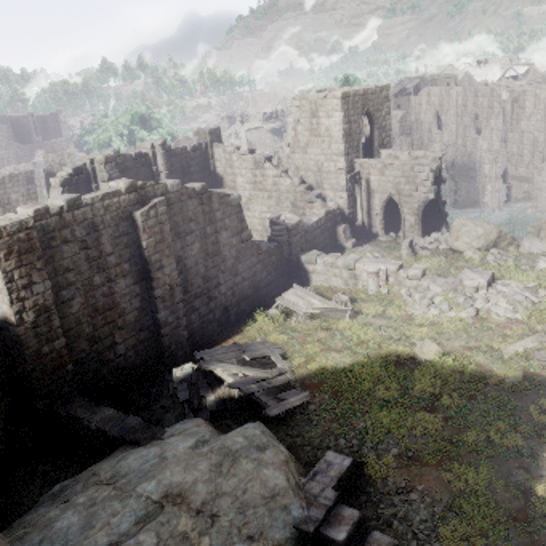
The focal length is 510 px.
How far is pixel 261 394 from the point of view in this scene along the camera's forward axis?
16.8 metres

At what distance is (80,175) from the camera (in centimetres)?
2740

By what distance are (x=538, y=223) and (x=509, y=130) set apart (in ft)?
75.6

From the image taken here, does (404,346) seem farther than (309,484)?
Yes

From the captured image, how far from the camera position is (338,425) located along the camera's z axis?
15723 mm

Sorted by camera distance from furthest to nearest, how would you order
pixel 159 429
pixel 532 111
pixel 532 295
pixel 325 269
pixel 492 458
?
pixel 532 111, pixel 325 269, pixel 532 295, pixel 159 429, pixel 492 458

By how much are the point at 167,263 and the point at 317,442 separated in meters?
8.95

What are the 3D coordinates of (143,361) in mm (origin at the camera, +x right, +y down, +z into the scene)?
(-4945, 3327, 20237)

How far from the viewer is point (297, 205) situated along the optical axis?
32181mm

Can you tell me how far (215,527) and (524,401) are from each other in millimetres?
9750

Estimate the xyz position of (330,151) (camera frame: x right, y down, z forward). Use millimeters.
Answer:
(4013, -8440, 34648)

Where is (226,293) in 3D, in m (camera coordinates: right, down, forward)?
(-2.08, 0.89, 23.71)

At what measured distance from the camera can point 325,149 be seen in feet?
115

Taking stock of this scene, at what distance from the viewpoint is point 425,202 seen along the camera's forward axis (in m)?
32.1

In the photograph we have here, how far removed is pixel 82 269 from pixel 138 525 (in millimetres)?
8926

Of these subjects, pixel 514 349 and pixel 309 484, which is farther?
pixel 514 349

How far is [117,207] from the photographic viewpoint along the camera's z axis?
18198mm

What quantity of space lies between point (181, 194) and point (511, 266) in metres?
15.6

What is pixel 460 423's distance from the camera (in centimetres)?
1478

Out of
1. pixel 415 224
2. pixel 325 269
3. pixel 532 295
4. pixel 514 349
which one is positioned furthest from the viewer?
pixel 415 224

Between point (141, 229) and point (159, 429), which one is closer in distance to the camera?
point (159, 429)

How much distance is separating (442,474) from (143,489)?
23.6 ft

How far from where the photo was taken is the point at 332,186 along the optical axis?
1402 inches
